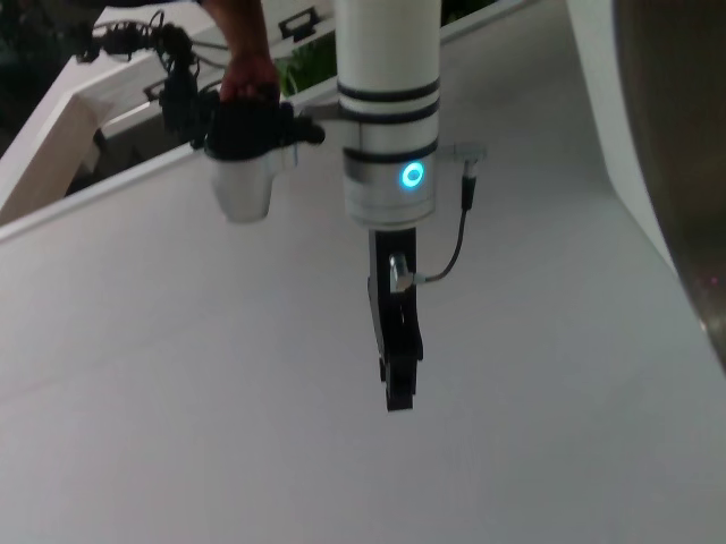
- What's the z-distance of the surface at (348, 385) from the camera?
- Estimated at 65.8 cm.
- Between the surface at (59, 506) and the surface at (50, 384), which is nearer the lens?
- The surface at (59, 506), it seems.
- Which is nearer to the camera, would you say: the surface at (33, 426) or the surface at (161, 200)?
- The closer one is the surface at (33, 426).
